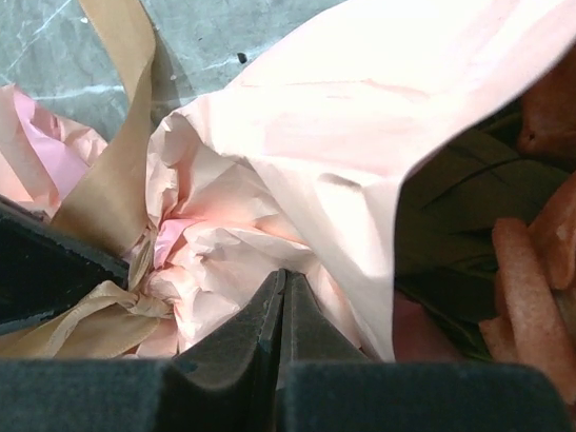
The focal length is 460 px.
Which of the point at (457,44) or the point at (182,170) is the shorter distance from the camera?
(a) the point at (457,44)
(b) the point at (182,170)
(a) the point at (457,44)
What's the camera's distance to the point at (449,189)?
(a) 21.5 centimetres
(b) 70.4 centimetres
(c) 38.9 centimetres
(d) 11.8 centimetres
(d) 11.8 centimetres
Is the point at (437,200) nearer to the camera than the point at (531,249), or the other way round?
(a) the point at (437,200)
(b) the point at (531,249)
(b) the point at (531,249)
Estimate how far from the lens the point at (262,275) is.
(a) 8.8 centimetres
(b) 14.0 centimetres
(b) 14.0 centimetres
